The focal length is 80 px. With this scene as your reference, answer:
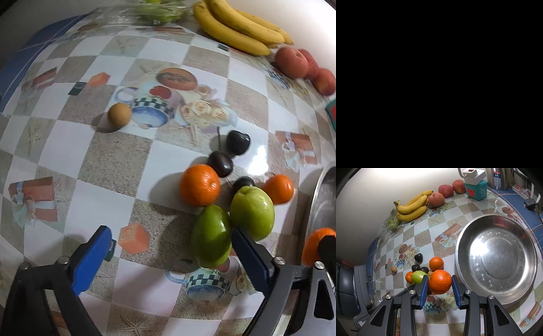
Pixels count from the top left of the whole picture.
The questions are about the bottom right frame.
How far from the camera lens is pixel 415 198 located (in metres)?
0.30

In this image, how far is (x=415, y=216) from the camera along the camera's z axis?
326 millimetres

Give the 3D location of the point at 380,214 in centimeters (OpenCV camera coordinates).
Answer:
(-40.9, -29.2, 38.0)

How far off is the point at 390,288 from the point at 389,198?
0.50 meters

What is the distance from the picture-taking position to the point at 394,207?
0.38 m

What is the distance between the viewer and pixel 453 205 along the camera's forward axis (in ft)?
0.90

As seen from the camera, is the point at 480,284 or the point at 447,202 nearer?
the point at 480,284

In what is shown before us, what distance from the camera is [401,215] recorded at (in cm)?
33.2

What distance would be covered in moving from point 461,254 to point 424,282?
0.391 ft

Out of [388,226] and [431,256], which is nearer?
[431,256]

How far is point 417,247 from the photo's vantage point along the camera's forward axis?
273 mm

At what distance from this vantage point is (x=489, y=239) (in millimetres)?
182

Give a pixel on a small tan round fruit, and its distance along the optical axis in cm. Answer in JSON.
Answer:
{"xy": [394, 269], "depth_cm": 26.6}

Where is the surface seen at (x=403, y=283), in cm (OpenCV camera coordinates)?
(-12.5, 9.4, 24.9)

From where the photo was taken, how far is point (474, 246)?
7.64 inches

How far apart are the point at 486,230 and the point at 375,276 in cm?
57.7

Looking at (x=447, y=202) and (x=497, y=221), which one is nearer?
(x=497, y=221)

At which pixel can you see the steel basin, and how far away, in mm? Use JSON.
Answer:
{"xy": [460, 240], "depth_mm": 182}

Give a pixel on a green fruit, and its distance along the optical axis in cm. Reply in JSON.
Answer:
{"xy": [419, 277], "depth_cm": 17.3}

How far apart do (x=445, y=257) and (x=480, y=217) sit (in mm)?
154
